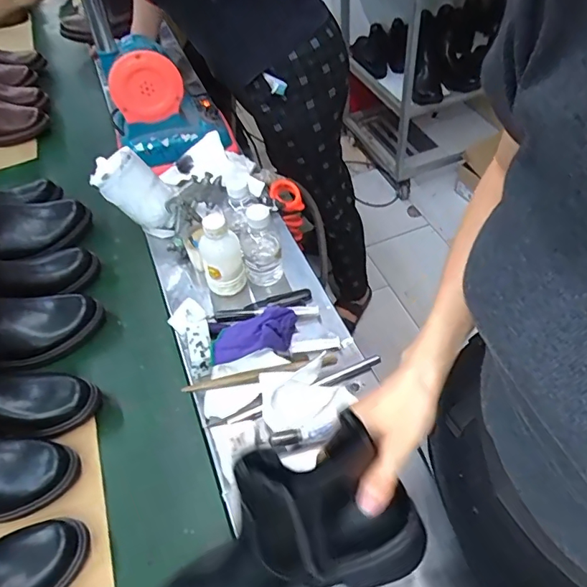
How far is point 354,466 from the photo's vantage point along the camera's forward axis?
1.217ft

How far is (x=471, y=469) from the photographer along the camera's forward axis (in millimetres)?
381

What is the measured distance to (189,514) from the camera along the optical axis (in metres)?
0.573

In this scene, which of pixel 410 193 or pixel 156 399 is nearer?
pixel 156 399

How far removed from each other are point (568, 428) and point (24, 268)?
0.791 meters

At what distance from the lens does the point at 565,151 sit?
20.4 centimetres

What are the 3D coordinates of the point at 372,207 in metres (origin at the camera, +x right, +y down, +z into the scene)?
(0.326, -0.352, 1.977)

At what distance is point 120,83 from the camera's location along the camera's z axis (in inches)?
32.98

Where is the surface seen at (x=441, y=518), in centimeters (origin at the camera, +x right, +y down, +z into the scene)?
(15.9, 24.2, 51.8)

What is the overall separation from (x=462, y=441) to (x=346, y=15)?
194.0 cm

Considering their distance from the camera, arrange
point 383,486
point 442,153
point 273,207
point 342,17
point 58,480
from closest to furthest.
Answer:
point 383,486
point 58,480
point 273,207
point 342,17
point 442,153

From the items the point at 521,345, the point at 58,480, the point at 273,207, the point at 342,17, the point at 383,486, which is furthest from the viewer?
the point at 342,17

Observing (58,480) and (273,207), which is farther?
(273,207)

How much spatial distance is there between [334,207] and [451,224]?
0.791 metres

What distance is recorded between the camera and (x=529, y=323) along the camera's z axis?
0.782ft

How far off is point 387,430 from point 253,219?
374 millimetres

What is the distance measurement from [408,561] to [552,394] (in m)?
0.242

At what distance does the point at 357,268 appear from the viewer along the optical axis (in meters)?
1.506

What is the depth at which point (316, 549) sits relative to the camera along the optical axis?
374 millimetres

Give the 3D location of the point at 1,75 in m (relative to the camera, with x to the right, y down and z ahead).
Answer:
(-0.724, -0.539, 1.192)

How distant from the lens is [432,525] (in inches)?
20.21

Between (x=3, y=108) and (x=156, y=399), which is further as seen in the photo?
(x=3, y=108)

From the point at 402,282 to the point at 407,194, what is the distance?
463 mm
